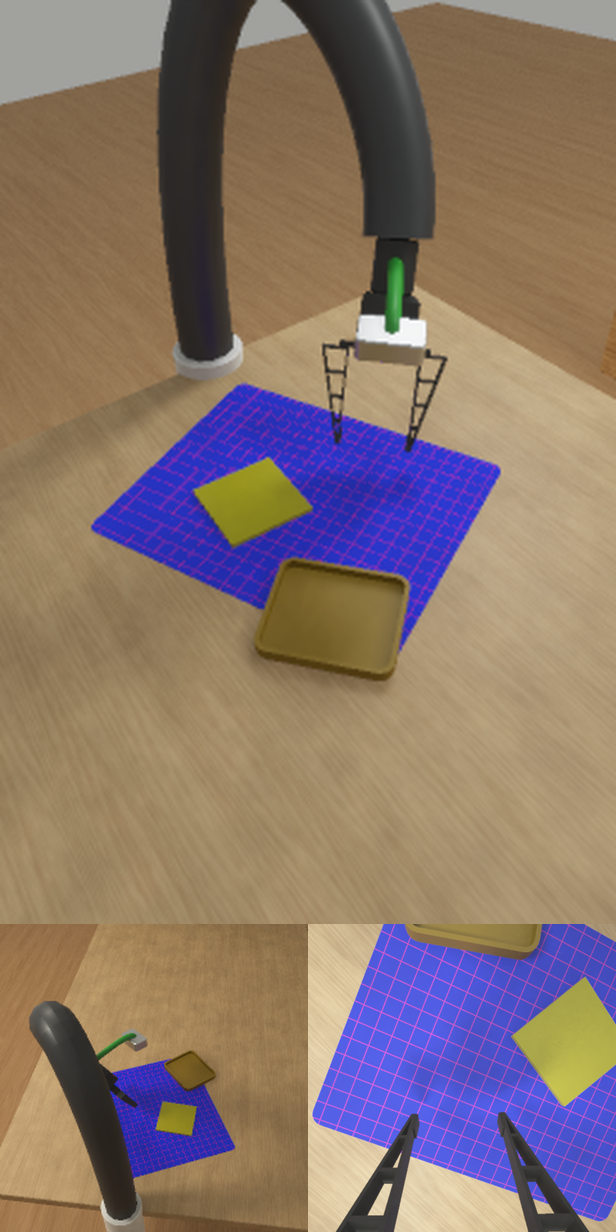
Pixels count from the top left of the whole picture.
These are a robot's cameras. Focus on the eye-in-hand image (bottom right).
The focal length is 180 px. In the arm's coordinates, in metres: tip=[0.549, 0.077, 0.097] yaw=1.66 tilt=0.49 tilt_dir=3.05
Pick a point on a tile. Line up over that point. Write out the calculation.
Tile: at (572, 1042)
Going straight down, the gripper lands at: (455, 1110)
Error right in the image ≈ 0.120 m
Error up in the image ≈ 0.067 m
Image right, in the arm's axes = (cos(yaw), sin(yaw)) = (cos(1.66), sin(1.66)) = (-0.089, 0.996)
Image up, in the arm's axes = (-sin(yaw), cos(yaw)) = (-0.996, -0.089)
Move = error right × image right + error up × image up = 0.120 × (-0.089, 0.996) + 0.067 × (-0.996, -0.089) = (-0.077, 0.114) m
Goal = tip + move = (0.549, 0.077) + (-0.077, 0.114) = (0.472, 0.191) m
Length of the move = √((-0.077)² + 0.114²) = 0.138 m
Lined up to begin with (within 0.02 m)? 0.138 ≥ 0.02, so no
